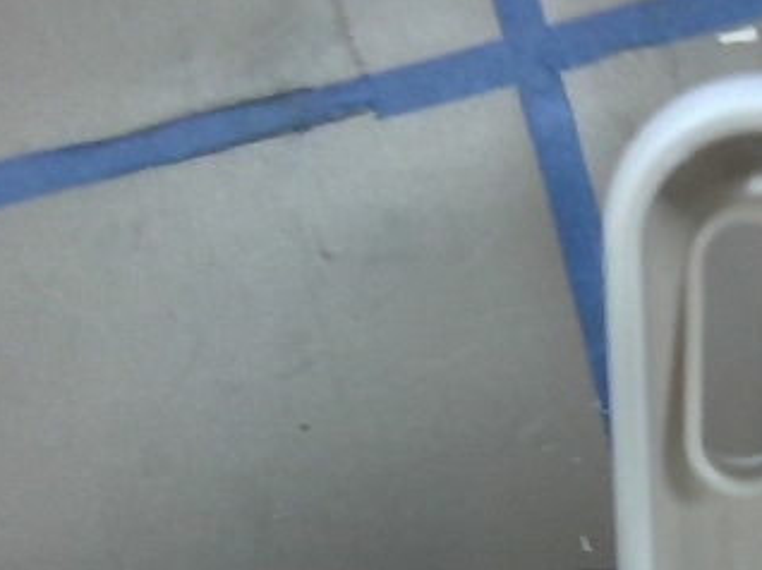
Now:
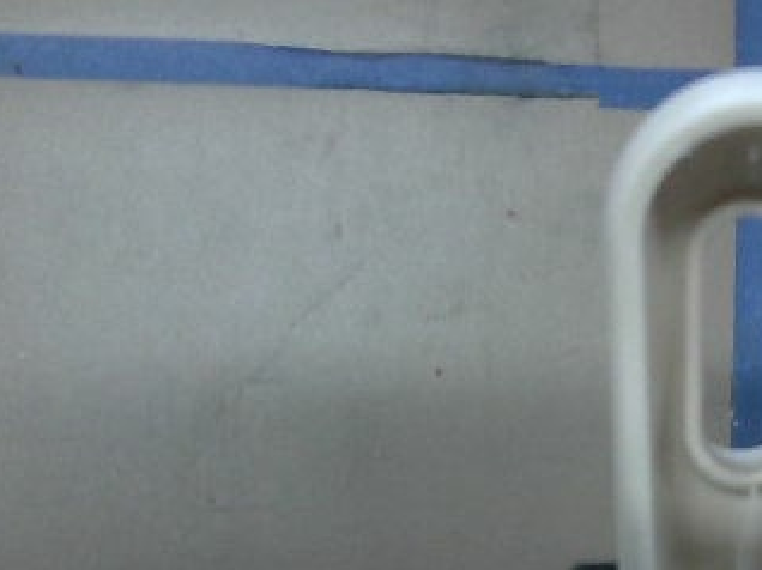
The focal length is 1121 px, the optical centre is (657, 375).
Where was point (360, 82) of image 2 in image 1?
[143, 163]
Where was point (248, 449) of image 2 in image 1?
[160, 537]
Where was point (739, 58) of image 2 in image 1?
[503, 25]
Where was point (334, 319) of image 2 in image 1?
[195, 400]
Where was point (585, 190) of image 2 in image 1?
[389, 210]
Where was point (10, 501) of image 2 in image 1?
out of view
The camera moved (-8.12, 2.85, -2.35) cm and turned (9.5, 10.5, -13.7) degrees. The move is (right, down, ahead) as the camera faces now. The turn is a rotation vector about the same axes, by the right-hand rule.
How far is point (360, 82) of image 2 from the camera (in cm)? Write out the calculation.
Same point in image 1: (143, 163)
Lens distortion: small
Corrected for the turn = (143, 163) rotated by (-9.5, -10.5, 13.7) degrees = (-60, 189)
Parallax in x = -60 − 360 = -420 px
Pixels from centre = -60 − 657 = -717 px
Depth = (focal length × move right − pixels from centre × move ahead) ÷ parallax = (1121 × (-8.12) − (-717) × (-2.35)) ÷ (-420) = (-9102.52 − 1684.95) ÷ (-420) = -10787.47 ÷ (-420) = 25.7 cm
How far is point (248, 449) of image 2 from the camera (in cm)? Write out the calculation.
Same point in image 1: (160, 537)
Lens distortion: small
Corrected for the turn = (160, 537) rotated by (-9.5, -10.5, 13.7) degrees = (-184, 592)
Parallax in x = -184 − 248 = -432 px
Pixels from centre = -184 − 657 = -841 px
Depth = (focal length × move right − pixels from centre × move ahead) ÷ parallax = (1121 × (-8.12) − (-841) × (-2.35)) ÷ (-432) = (-9102.52 − 1976.35) ÷ (-432) = -11078.87 ÷ (-432) = 25.6 cm
